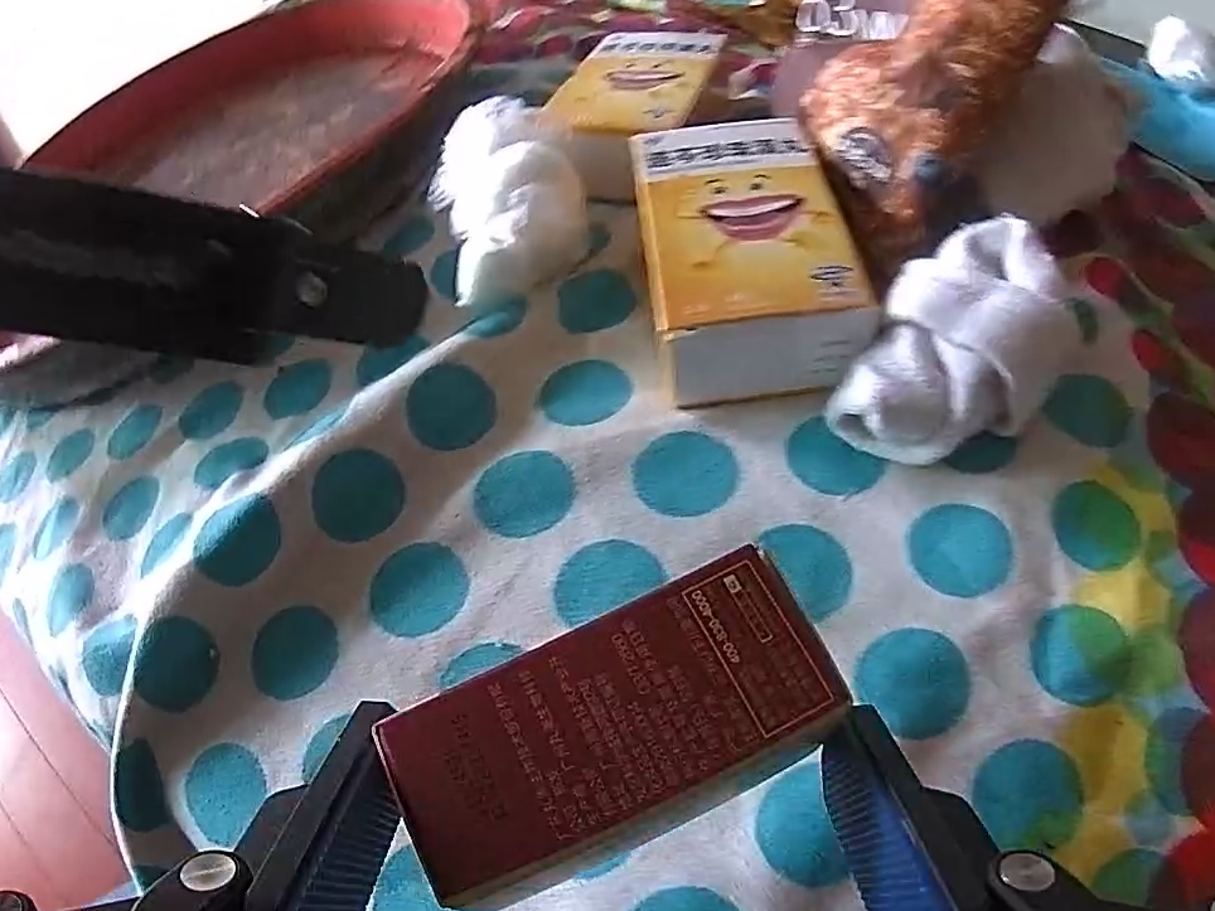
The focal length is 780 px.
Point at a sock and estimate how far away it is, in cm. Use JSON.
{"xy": [958, 335], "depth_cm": 15.5}
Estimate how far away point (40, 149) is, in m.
0.344
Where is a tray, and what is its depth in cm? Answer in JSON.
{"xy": [316, 90], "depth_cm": 36.1}
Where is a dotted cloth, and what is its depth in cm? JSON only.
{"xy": [490, 493], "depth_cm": 18.9}
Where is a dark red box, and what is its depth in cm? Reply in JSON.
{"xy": [604, 735], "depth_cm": 9.8}
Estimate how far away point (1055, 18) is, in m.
0.143
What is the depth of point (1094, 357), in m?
0.183
